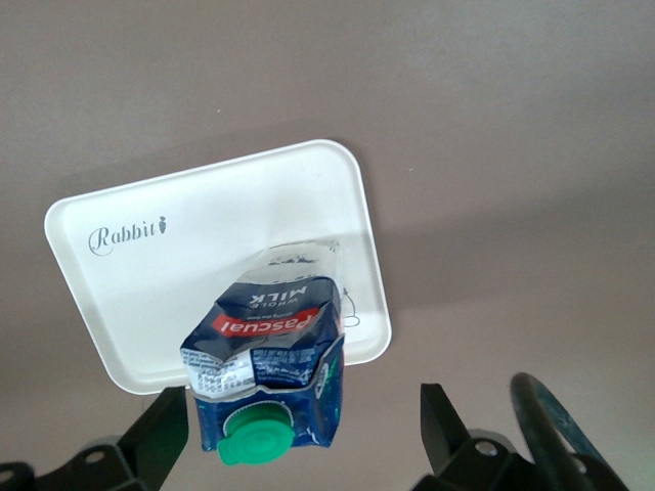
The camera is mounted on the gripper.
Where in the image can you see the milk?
(271, 349)

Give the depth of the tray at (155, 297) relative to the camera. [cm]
~40.0 centimeters

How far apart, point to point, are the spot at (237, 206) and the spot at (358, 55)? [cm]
~16.5 centimeters

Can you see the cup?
No

